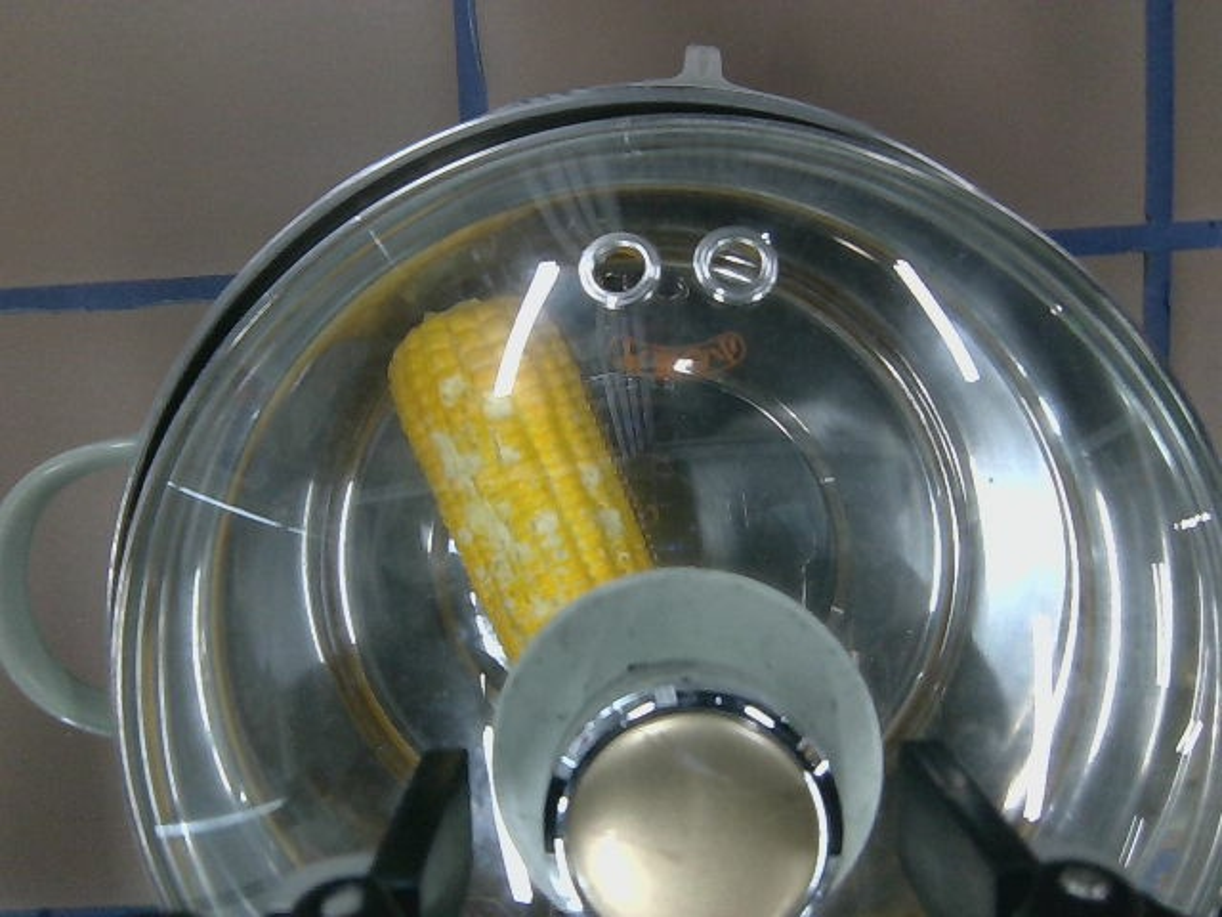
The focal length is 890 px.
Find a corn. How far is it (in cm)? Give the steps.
Location: (516, 459)
Endpoints: (438, 501), (600, 432)
Apparent span = sqrt((600 - 438)^2 + (501 - 432)^2) = 176 px
Physical span ≈ 4.6 cm
Depth = focal length * physical span / apparent span = 890 * 4.6 / 176 = 23.3 cm
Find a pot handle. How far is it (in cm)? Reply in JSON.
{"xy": [73, 702], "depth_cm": 20.6}
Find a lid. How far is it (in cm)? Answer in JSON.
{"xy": [337, 602], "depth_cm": 23.7}
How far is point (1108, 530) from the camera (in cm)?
20.3
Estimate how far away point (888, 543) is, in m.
0.261
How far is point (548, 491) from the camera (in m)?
0.227
